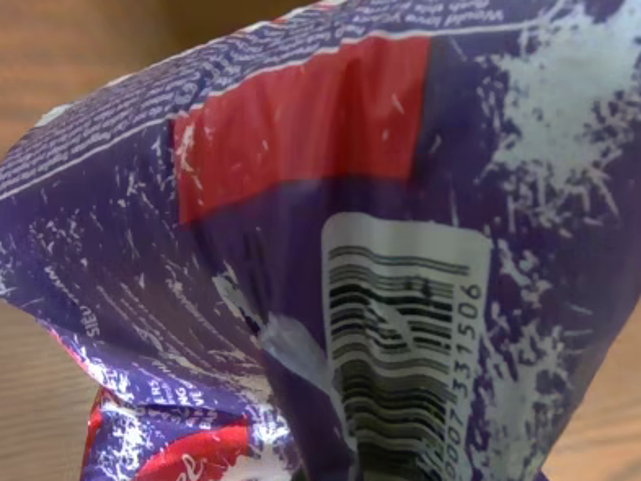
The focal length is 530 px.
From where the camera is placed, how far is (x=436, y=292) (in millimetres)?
59

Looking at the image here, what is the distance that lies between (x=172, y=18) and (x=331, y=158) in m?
0.176

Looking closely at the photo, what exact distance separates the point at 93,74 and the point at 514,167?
0.652 feet

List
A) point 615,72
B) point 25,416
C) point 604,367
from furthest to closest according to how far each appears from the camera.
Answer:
point 604,367
point 25,416
point 615,72

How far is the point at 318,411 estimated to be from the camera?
0.067 metres

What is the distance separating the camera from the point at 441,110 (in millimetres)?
56

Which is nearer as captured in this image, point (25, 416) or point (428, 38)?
point (428, 38)

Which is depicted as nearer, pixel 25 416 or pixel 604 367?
pixel 25 416

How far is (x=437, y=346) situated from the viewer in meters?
0.061

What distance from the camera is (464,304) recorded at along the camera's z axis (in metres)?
0.058

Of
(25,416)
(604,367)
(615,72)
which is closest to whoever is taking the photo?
(615,72)

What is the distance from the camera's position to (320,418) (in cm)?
6.7

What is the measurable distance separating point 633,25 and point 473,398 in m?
0.045

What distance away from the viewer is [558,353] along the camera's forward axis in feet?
0.187

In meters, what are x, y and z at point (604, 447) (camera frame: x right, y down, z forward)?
(0.163, 0.120, 0.283)

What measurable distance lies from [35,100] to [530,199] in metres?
0.210

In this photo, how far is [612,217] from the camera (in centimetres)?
5.3

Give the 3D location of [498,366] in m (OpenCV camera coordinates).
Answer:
(0.020, 0.014, 0.058)

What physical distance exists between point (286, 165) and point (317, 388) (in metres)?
0.028

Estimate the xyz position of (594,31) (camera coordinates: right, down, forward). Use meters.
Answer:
(0.029, -0.022, 0.052)

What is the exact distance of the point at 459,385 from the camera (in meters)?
0.061

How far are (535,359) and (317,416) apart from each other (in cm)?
2.8

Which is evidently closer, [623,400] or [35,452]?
[35,452]
